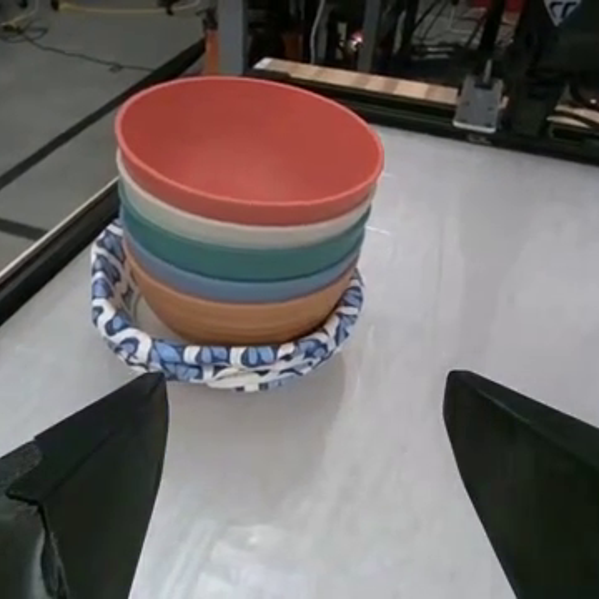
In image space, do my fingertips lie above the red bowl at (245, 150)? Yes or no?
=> No.
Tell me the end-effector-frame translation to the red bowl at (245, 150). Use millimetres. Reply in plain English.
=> Using the gripper's own axes, the move from the fingertips to the red bowl at (245, 150) is 19 mm to the left, 29 mm up and 279 mm forward.
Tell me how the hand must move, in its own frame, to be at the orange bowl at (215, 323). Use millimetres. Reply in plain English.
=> You'd move 35 mm to the left, 63 mm down and 196 mm forward.
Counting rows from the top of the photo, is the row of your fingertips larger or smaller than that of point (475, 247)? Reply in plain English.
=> The row number is larger for the fingertips.
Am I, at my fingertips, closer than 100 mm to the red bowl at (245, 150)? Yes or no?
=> No.
